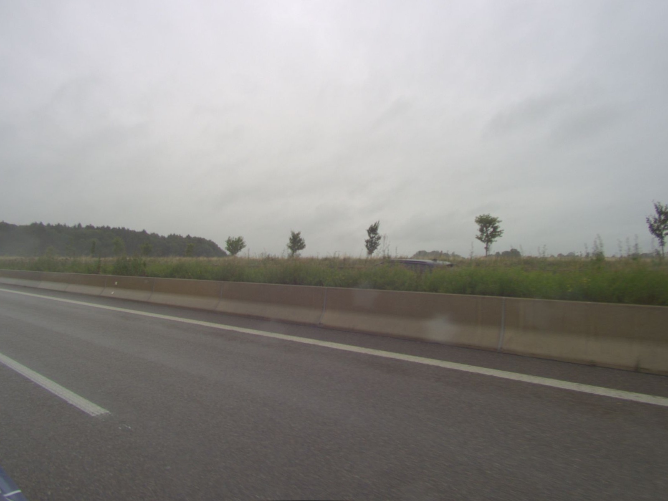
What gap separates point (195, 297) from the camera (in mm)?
11400

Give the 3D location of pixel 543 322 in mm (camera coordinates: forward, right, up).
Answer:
(6126, 2968, -1002)

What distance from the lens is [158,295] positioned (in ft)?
41.1

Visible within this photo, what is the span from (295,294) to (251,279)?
2074 millimetres

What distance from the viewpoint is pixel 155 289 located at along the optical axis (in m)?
12.7

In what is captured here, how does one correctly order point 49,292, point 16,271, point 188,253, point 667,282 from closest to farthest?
point 667,282 < point 49,292 < point 16,271 < point 188,253

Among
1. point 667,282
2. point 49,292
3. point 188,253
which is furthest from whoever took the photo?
point 188,253

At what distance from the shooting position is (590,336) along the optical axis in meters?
5.74

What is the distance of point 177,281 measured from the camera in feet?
39.4

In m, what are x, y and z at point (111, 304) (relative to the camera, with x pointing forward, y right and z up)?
(12.69, -6.99, -1.67)

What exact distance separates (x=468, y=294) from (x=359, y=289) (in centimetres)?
217

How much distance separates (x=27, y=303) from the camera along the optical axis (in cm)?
1334

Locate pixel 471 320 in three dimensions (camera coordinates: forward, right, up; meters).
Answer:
(6.75, 2.17, -1.08)

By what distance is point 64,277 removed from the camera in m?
17.5

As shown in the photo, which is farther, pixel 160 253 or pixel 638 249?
pixel 160 253

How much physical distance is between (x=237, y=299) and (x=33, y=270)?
17.7 metres

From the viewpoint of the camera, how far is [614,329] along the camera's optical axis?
5630mm

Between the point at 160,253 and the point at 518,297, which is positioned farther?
the point at 160,253

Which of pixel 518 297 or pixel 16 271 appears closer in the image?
pixel 518 297

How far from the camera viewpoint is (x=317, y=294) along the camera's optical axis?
28.7 feet

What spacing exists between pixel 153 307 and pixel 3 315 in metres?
3.64

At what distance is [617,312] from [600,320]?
0.21 m

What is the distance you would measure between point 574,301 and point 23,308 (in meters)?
13.9
